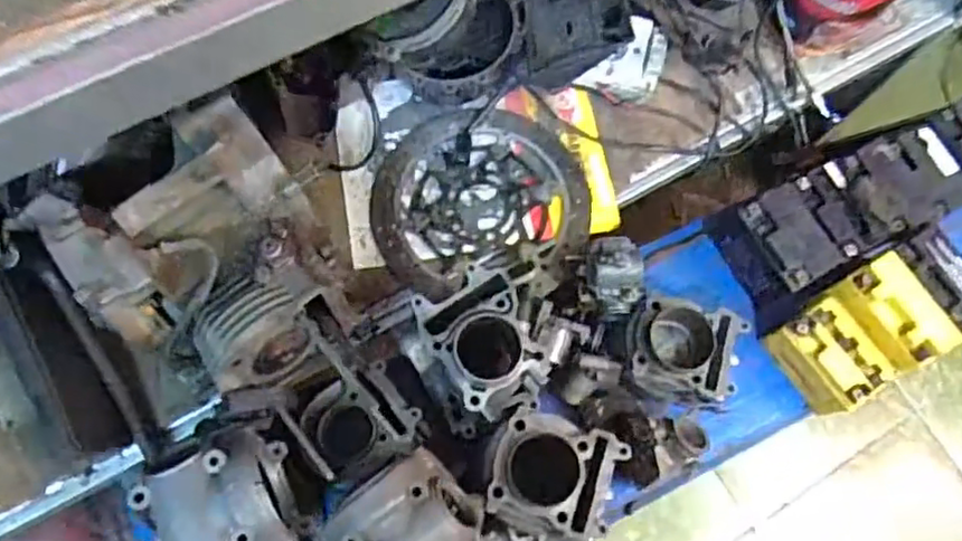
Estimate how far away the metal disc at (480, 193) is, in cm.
83.9
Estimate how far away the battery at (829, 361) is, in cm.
80.3
